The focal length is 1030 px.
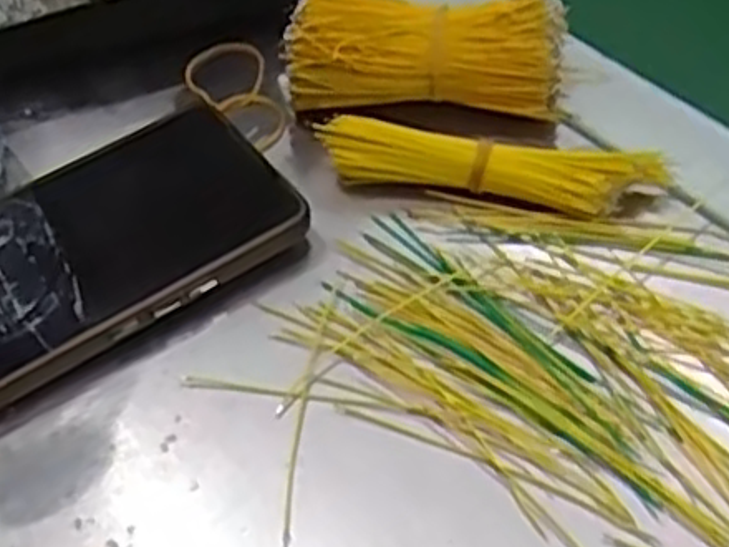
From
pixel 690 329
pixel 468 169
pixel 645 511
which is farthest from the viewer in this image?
pixel 468 169

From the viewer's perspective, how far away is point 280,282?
34.4cm

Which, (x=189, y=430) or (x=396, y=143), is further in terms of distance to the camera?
(x=396, y=143)

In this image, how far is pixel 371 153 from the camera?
1.170ft

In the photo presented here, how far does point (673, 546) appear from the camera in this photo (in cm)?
27.4

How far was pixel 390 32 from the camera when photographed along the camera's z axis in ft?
1.219

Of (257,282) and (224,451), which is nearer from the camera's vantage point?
(224,451)

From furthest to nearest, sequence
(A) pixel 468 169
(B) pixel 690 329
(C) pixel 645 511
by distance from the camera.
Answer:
1. (A) pixel 468 169
2. (B) pixel 690 329
3. (C) pixel 645 511

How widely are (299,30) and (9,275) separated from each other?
0.489 feet

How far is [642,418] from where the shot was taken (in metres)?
0.299

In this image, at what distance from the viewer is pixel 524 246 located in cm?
34.2

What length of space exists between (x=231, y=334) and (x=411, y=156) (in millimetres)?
89

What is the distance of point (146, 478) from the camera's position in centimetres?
29.1

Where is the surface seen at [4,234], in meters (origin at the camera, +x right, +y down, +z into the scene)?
(-0.136, -0.015, 0.383)

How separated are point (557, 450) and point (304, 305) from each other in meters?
0.093

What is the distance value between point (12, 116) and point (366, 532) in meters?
0.238

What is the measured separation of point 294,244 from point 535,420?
10.0 cm

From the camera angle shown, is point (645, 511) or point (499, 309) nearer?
point (645, 511)

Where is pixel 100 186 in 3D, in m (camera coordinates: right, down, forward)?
(-0.100, -0.033, 0.383)

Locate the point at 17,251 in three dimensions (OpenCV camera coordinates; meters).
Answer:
(-0.134, -0.009, 0.391)

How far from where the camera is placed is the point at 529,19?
37.1 cm

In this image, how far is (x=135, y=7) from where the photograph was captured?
1.354 ft

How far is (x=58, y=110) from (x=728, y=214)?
26.4 centimetres
